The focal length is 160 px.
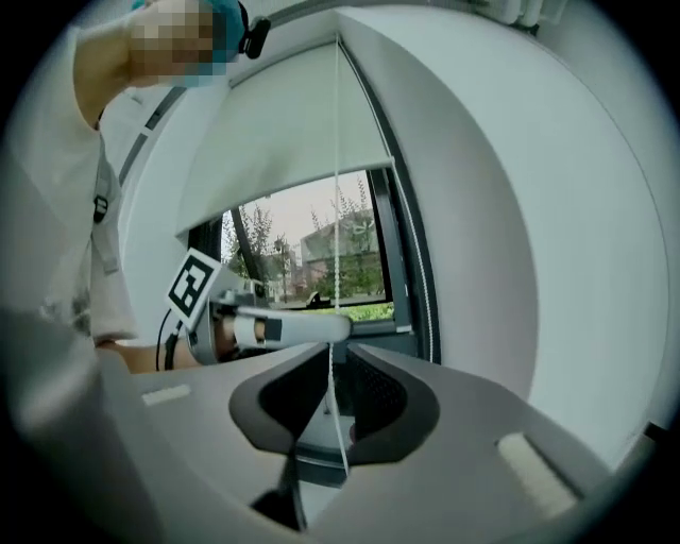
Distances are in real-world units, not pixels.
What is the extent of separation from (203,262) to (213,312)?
4.9 cm

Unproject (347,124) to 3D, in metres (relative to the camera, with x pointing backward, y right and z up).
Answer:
(-0.325, 0.018, 0.363)

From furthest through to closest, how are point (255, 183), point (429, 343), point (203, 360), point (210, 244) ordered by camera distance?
1. point (210, 244)
2. point (255, 183)
3. point (429, 343)
4. point (203, 360)

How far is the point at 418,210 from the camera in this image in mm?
303

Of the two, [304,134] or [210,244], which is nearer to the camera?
[304,134]

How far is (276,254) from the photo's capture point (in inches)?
27.87

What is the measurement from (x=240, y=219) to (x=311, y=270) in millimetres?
419

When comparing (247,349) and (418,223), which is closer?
(247,349)

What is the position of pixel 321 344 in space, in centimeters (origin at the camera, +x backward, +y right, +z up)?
(-10.2, -1.3, -5.2)

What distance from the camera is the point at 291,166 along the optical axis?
13.54 inches

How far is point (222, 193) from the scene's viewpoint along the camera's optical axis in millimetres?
391

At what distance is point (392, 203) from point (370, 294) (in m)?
0.433

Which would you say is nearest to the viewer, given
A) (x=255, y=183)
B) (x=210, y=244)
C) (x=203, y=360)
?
(x=203, y=360)

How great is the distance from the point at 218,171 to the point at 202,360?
586 mm

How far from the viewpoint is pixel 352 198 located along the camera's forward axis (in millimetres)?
612

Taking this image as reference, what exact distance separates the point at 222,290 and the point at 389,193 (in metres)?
0.384

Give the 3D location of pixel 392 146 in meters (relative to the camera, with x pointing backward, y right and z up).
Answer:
(-0.324, 0.126, 0.297)

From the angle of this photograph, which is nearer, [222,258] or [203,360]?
[203,360]

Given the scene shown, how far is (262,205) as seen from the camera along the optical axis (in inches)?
25.87

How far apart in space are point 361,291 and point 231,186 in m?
0.620

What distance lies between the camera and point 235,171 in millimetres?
390

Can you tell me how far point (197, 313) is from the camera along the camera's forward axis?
109 millimetres

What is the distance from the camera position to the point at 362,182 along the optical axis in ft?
1.902
